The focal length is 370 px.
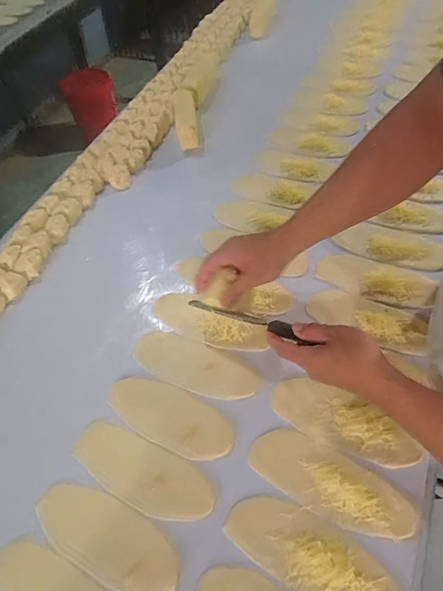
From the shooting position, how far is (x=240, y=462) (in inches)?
18.48

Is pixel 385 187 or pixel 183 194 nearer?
pixel 385 187

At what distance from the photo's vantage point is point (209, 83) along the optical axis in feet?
3.04

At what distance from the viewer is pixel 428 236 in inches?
24.53

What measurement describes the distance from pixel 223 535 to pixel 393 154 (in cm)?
48.4

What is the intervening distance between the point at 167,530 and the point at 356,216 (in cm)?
44.1

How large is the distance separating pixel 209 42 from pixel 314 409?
1013 mm

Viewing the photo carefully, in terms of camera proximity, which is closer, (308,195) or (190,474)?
(190,474)

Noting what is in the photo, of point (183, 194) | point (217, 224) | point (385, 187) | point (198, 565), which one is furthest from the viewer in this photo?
point (183, 194)

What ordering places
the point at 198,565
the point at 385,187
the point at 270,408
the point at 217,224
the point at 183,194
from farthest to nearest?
the point at 183,194 → the point at 217,224 → the point at 270,408 → the point at 385,187 → the point at 198,565

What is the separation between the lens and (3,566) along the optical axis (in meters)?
0.41

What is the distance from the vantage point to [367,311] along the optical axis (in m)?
0.56

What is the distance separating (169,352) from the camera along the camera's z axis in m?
0.56

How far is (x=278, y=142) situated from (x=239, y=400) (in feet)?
1.82

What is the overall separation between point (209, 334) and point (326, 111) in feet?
2.01

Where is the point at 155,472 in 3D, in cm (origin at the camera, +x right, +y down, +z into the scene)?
(-8.2, 22.1, 46.6)

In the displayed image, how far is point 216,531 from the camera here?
16.88 inches

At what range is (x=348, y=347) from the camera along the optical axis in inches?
16.02

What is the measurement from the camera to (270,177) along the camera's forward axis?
0.74 m

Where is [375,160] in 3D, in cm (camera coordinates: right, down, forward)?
(18.5, -16.2, 44.9)

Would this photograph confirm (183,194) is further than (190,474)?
Yes

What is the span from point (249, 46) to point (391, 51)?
1.262 ft

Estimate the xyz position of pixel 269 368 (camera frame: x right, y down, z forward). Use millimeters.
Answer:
(69, 104, 531)
